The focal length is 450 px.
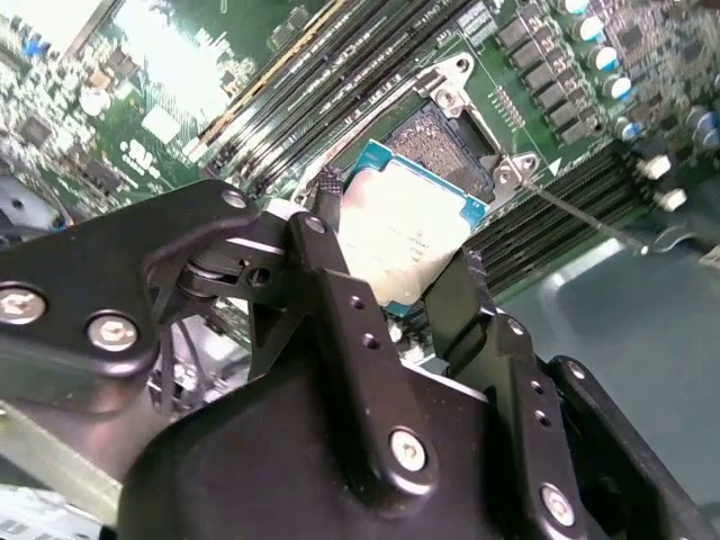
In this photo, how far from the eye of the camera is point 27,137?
0.201m

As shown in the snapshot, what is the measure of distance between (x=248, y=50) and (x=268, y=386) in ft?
0.519

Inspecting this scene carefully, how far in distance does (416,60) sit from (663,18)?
0.322 feet

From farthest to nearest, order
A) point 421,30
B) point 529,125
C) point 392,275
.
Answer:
1. point 529,125
2. point 421,30
3. point 392,275

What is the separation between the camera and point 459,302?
0.135 metres

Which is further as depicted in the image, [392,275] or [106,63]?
[106,63]

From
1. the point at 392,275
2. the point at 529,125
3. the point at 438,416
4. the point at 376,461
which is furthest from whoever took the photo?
the point at 529,125

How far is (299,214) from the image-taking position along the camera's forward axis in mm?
112

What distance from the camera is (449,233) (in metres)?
0.145

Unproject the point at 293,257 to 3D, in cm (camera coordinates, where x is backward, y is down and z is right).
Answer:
(-10.2, -0.2, -1.5)

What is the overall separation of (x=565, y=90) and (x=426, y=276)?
10.7 cm

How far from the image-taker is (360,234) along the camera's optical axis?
5.65 inches

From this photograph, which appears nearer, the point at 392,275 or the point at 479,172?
the point at 392,275

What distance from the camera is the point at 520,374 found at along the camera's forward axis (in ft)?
0.308

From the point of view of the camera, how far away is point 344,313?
0.265 feet

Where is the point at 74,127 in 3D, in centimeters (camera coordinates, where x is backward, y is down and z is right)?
(-19.8, -6.3, -12.7)

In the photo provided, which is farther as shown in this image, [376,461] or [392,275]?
[392,275]

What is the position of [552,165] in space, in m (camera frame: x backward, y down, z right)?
(-0.208, -0.048, 0.091)

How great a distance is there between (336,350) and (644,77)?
0.193 meters

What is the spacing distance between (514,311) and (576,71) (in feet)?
0.397

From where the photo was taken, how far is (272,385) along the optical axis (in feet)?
0.229

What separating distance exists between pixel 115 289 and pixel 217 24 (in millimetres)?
149

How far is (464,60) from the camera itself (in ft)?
0.602
